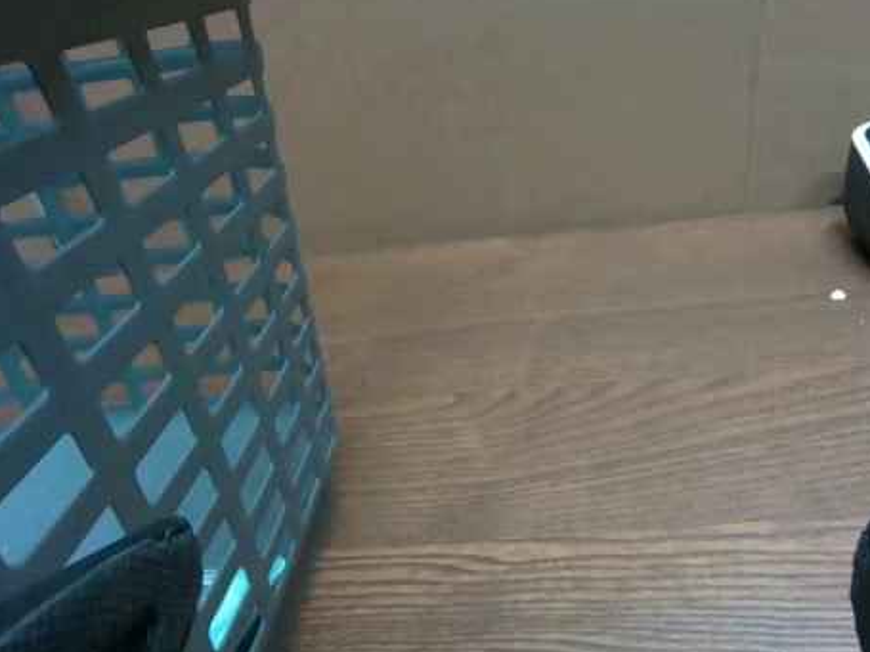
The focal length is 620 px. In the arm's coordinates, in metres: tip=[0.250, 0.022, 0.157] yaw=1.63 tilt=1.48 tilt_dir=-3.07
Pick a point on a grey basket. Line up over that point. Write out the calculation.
Grey basket: at (58, 276)
Going straight down, the gripper lands: below the image
Error right in the image ≈ -0.092 m
Error up in the image ≈ 0.051 m
Image right, in the arm's axes = (cos(yaw), sin(yaw)) = (cos(1.63), sin(1.63)) = (-0.059, 0.998)
Image up, in the arm's axes = (-sin(yaw), cos(yaw)) = (-0.998, -0.059)
Move = error right × image right + error up × image up = -0.092 × (-0.059, 0.998) + 0.051 × (-0.998, -0.059) = (-0.045, -0.095) m
Goal = tip + move = (0.250, 0.022) + (-0.045, -0.095) = (0.205, -0.073) m
Length of the move = √((-0.045)² + (-0.095)²) = 0.105 m
Lined up before the move (within 0.02 m)? 0.105 ≥ 0.02, so no
